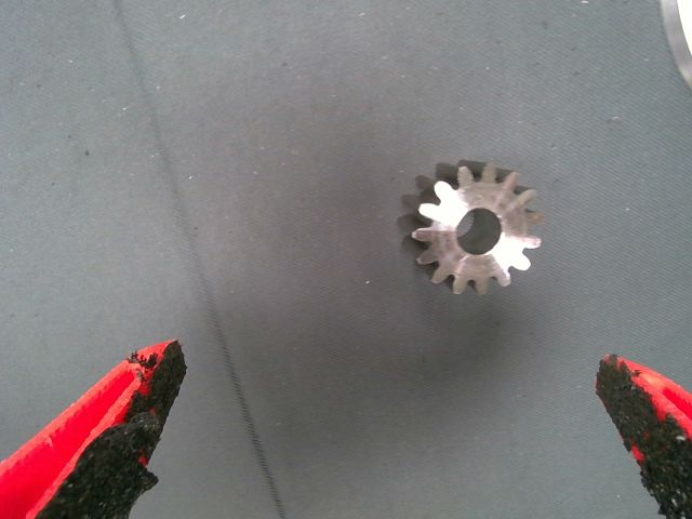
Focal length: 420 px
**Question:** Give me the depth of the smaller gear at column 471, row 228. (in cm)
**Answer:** 15.8

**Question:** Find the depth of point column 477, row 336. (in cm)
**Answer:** 17.5

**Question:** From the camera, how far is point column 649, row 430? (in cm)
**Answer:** 8.0

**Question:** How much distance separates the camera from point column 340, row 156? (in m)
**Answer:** 0.151

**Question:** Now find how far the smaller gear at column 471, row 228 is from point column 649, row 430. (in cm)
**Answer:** 9.1

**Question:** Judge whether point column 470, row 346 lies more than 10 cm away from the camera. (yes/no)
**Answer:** yes

